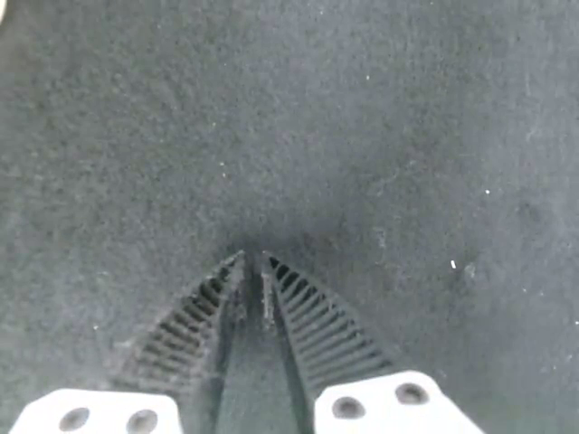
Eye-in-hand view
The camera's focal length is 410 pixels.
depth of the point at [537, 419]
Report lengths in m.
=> 0.16 meters
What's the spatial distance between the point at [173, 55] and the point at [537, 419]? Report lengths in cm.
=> 19 centimeters
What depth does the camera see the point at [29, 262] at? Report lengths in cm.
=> 12 centimeters
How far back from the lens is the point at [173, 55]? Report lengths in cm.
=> 12 centimeters
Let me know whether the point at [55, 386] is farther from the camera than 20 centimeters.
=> Nope
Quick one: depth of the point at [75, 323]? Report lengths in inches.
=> 5 inches
